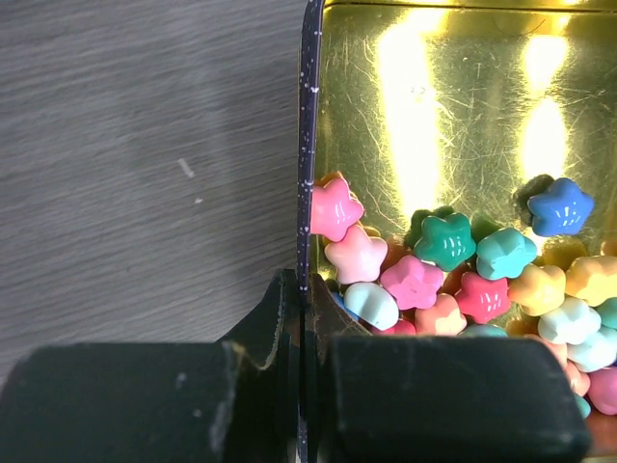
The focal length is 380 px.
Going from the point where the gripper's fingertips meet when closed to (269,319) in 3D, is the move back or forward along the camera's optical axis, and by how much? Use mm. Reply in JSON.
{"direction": "back", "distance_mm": 55}

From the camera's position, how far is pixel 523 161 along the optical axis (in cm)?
17.7

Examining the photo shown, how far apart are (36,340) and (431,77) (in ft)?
0.745

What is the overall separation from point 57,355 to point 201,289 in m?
0.173

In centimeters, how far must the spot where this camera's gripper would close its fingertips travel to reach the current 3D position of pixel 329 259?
2.7

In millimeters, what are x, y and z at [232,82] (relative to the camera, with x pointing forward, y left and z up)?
(197, 40, 79)

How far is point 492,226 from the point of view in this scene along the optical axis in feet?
0.591

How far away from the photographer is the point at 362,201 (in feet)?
0.567

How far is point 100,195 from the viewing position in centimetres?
18.8

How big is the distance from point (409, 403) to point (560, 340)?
0.603 feet

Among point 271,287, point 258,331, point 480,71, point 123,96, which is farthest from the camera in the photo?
point 123,96

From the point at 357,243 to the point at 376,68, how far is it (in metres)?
0.076

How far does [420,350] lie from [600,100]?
202mm

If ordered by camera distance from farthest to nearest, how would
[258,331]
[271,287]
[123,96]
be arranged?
[123,96] → [271,287] → [258,331]

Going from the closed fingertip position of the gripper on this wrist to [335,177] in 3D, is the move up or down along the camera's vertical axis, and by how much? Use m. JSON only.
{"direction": "up", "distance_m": 0.043}

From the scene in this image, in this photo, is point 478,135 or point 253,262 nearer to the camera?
point 478,135

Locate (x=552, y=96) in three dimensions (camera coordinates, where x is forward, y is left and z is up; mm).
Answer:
(173, -112, 63)

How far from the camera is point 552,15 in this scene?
6.47 inches

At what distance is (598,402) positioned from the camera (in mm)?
179

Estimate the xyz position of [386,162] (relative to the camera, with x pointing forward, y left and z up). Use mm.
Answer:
(171, -35, 32)

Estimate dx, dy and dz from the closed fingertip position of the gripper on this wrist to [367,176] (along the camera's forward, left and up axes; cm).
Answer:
(2.2, -3.0, 4.4)

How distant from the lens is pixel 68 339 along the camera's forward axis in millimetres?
190

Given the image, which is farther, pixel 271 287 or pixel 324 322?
pixel 271 287

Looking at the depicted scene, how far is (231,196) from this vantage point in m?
0.201

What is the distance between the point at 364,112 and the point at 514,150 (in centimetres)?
7.4

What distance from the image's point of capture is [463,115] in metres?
0.171
